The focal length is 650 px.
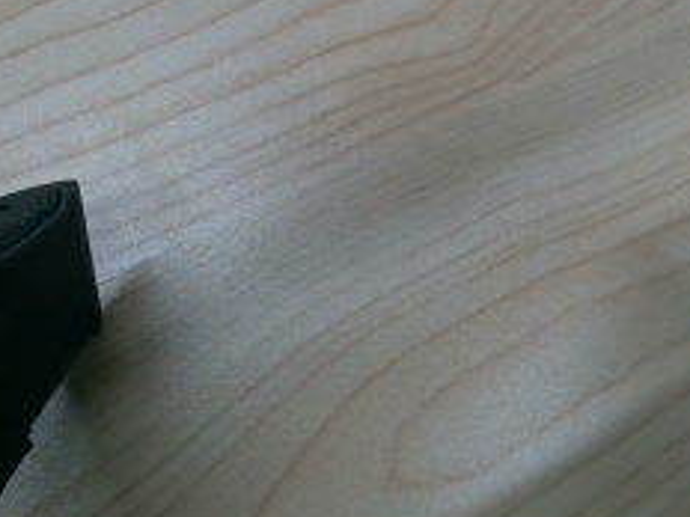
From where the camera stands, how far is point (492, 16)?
125 millimetres

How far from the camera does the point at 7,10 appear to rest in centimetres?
12.5

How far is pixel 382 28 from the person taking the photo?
124 millimetres

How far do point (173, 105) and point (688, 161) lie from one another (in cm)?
9.6

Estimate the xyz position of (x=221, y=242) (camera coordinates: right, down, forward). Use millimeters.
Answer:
(-21, -3, 112)

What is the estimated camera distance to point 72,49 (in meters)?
0.123

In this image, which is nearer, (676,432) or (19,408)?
(19,408)

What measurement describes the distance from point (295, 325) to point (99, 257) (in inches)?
1.49

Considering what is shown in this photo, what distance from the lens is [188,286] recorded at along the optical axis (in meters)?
0.111

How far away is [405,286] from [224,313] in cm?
3.1

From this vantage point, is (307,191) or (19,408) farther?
(307,191)

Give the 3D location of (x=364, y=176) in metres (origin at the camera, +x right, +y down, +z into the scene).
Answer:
(0.004, -0.015, 0.115)

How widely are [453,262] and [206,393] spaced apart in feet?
0.152

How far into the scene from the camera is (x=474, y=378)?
0.346 ft

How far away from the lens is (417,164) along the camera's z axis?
11.6 cm

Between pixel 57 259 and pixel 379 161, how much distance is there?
0.188 ft

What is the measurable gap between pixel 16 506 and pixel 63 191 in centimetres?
4.8

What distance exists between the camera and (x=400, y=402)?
0.104 metres

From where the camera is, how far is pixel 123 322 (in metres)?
0.107

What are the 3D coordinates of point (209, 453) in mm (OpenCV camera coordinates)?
(-21, 30, 103)

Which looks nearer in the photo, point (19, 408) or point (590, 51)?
point (19, 408)
